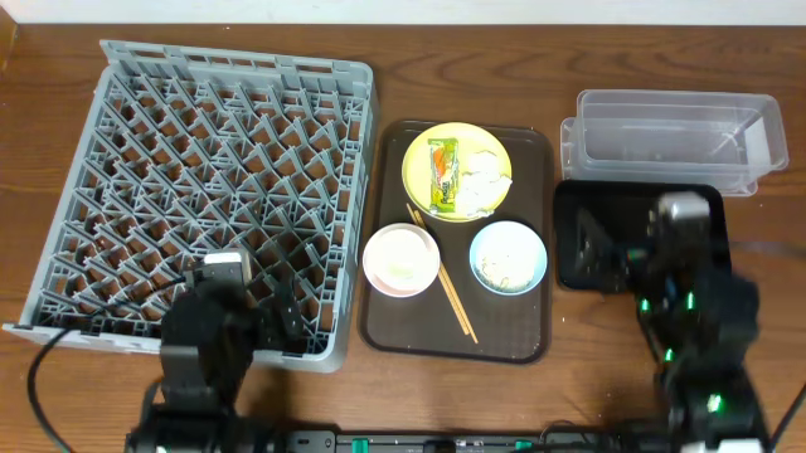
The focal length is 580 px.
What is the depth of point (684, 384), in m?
0.545
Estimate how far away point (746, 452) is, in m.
0.507
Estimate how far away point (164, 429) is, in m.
0.518
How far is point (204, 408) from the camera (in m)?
0.543
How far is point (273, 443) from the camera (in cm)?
69.8
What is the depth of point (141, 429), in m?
0.529
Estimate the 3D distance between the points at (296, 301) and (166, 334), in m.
0.168
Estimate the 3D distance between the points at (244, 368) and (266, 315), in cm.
6.2
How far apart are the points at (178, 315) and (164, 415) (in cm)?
10.3
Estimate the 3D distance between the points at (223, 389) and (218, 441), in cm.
5.8
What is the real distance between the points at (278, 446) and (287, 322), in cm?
17.6
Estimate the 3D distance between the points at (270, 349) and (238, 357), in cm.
7.1
